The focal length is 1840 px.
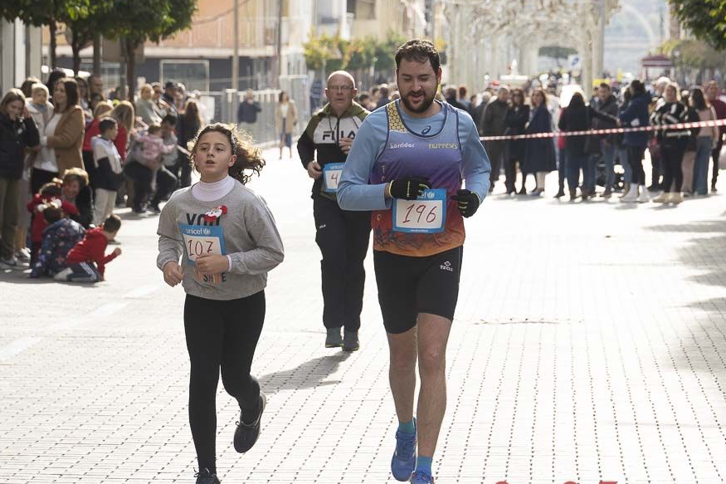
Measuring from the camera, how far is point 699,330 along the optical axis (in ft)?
42.3

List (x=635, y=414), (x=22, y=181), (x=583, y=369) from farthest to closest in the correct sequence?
(x=22, y=181)
(x=583, y=369)
(x=635, y=414)

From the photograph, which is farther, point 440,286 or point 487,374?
point 487,374

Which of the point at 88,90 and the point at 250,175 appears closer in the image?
the point at 250,175

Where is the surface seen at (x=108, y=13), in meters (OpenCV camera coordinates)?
(-3.90, -3.49, 28.24)

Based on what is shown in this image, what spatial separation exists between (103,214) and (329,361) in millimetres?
10574

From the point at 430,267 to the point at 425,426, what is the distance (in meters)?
0.65

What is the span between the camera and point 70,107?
1845cm

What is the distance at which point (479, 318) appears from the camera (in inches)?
543

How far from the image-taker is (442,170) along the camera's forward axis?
749cm

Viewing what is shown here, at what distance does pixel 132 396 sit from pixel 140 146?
48.9 feet

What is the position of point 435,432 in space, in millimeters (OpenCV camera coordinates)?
(288, 759, 7359)

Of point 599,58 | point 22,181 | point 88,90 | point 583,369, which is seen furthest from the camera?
point 599,58

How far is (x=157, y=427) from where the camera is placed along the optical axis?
29.6ft

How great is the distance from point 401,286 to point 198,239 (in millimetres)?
849

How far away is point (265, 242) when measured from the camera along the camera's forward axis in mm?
7433

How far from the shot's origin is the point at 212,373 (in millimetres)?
7458

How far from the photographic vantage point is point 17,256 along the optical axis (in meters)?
17.8

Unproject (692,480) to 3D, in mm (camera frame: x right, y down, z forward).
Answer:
(1360, 983, 7593)

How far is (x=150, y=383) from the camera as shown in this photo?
1038 cm

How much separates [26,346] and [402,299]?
5.02 meters

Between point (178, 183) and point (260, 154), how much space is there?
18.8m

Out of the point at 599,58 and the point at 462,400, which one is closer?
the point at 462,400
